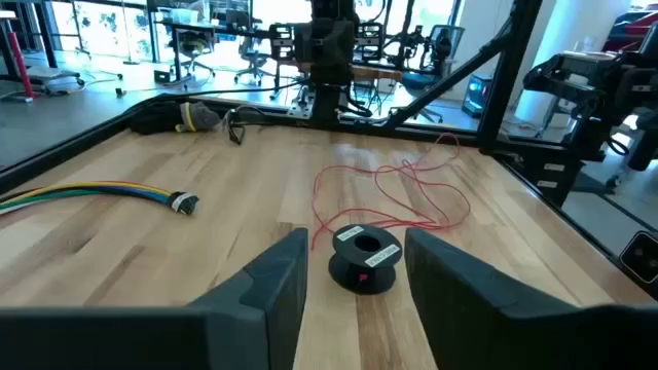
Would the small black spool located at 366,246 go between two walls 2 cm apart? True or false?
false
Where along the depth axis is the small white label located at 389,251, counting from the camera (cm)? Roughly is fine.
About 32 cm from the camera.
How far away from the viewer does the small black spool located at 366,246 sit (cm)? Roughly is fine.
It's roughly 33 cm from the lens.
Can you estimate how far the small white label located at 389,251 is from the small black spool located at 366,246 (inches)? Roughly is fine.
Looks like 1 in.
